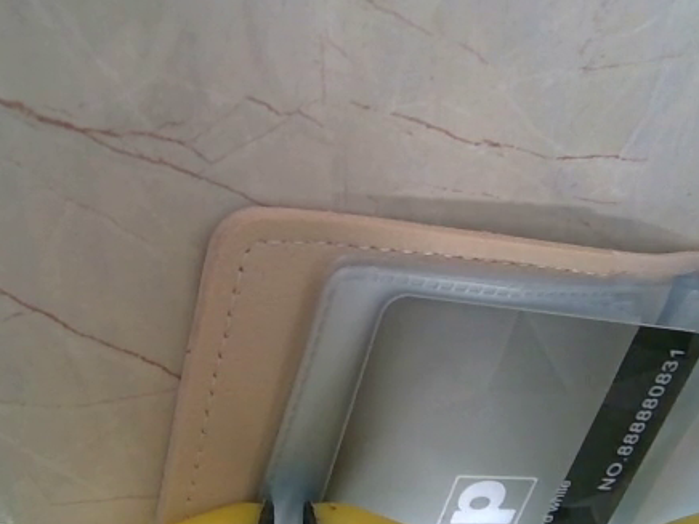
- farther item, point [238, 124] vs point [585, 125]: Point [585, 125]
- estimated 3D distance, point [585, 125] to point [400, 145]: 0.029 m
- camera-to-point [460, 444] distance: 0.094 m
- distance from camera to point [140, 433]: 0.077 m
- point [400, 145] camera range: 0.076 m
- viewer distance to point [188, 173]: 0.066 m
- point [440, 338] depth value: 0.085 m
